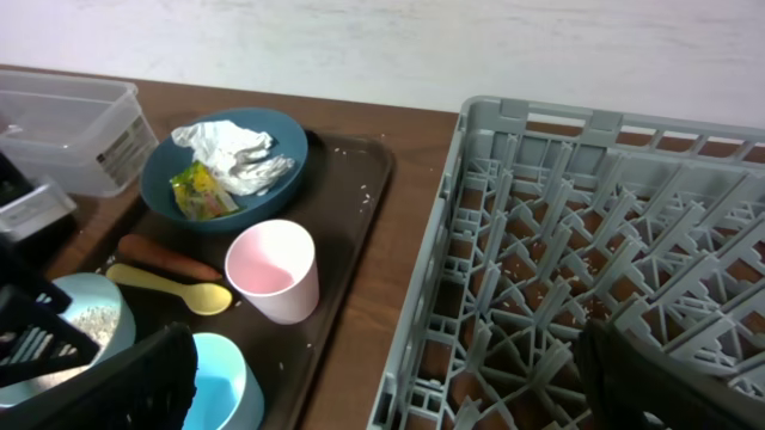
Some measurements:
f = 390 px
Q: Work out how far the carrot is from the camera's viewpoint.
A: 16.4 in.
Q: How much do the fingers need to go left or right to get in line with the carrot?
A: From here, 10.2 in left.
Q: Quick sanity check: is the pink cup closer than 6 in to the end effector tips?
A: No.
